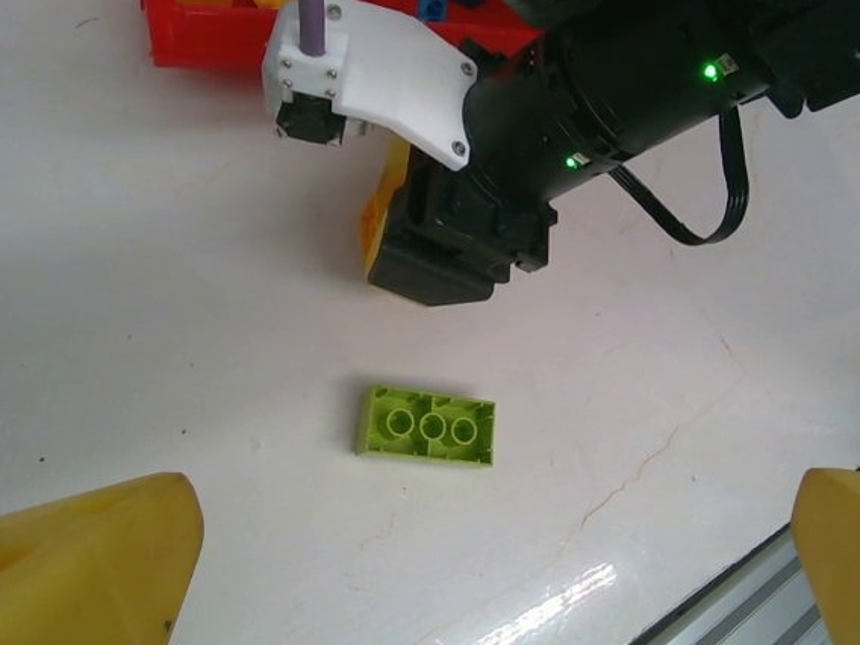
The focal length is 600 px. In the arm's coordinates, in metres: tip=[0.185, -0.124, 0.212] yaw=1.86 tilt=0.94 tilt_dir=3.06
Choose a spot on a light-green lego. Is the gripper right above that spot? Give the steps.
Light-green lego: pixel (429, 423)
Where the gripper would land: (295, 524)
Offset right in the picture ≈ 0.055 m
Offset up in the picture ≈ 0.046 m
Picture right, in the arm's axes = (cos(yaw), sin(yaw)) = (cos(1.86), sin(1.86)) = (-0.285, 0.958)
Picture up, in the arm's axes = (-sin(yaw), cos(yaw)) = (-0.958, -0.285)
Move = offset right * picture right + offset up * picture up = 0.055 * (-0.285, 0.958) + 0.046 * (-0.958, -0.285) = (-0.060, 0.040) m
Target = tip + move = (0.185, -0.124) + (-0.060, 0.040) = (0.125, -0.084) m
Length of the move = sqrt((-0.060)^2 + 0.040^2) = 0.072 m
Lined up (within 0.02 m)? 0.072 >= 0.02, so no
